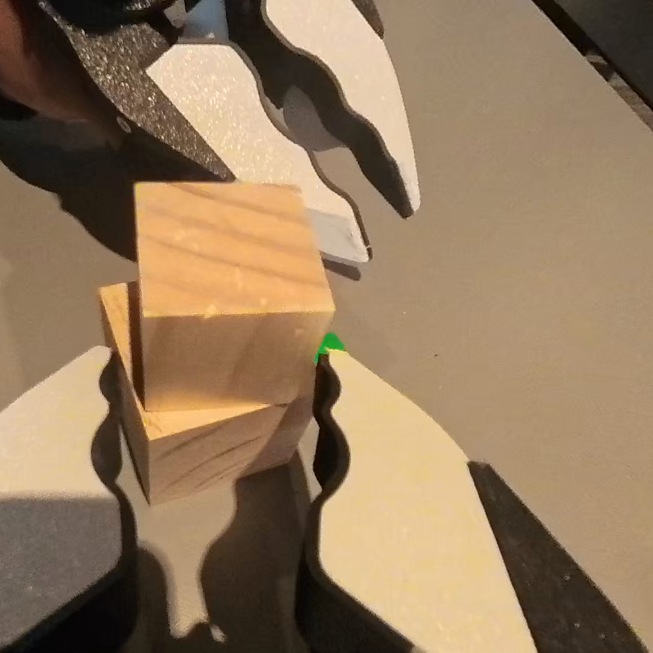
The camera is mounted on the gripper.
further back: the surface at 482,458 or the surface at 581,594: The surface at 482,458.
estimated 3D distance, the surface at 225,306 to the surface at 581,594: 72 millimetres.
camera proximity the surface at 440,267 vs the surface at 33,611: The surface at 33,611.
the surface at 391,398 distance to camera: 107 millimetres.
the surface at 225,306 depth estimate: 103 millimetres.
